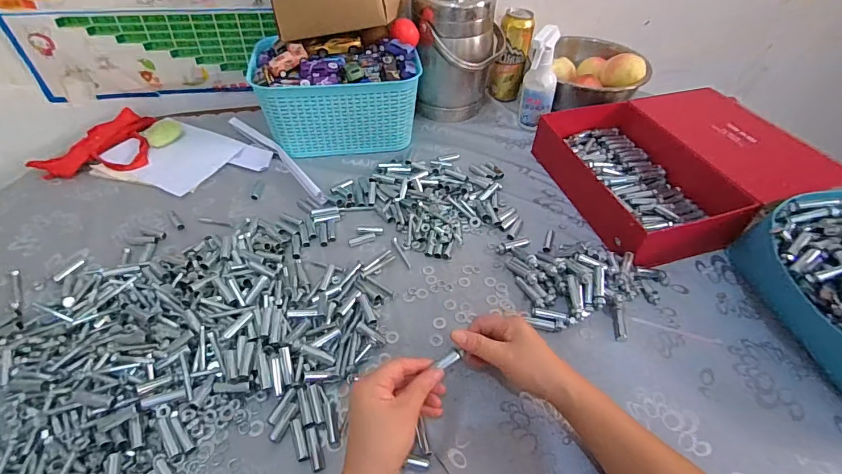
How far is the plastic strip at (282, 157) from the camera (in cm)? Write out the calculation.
Edges: (235, 117), (327, 200)
Real span: about 21.3 cm
Span in the image = sqrt((327 - 235)^2 + (200 - 117)^2) = 124 px
Focal length: about 420 px
Depth = focal length * real span / span in the image = 420 * 21.3 / 124 = 72.1 cm
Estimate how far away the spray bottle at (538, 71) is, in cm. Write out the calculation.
Edges: (550, 24), (530, 129)
Real span: about 19.1 cm
Span in the image = sqrt((550 - 530)^2 + (129 - 24)^2) = 107 px
Depth = focal length * real span / span in the image = 420 * 19.1 / 107 = 75.0 cm
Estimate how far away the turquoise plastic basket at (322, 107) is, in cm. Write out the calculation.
Edges: (246, 77), (420, 77)
Real span: about 31.0 cm
Span in the image = 420 - 246 = 174 px
Depth = focal length * real span / span in the image = 420 * 31.0 / 174 = 74.8 cm
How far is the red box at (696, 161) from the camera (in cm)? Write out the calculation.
Edges: (571, 203), (836, 161)
Real span: about 44.2 cm
Span in the image = sqrt((836 - 571)^2 + (203 - 161)^2) = 268 px
Depth = focal length * real span / span in the image = 420 * 44.2 / 268 = 69.3 cm
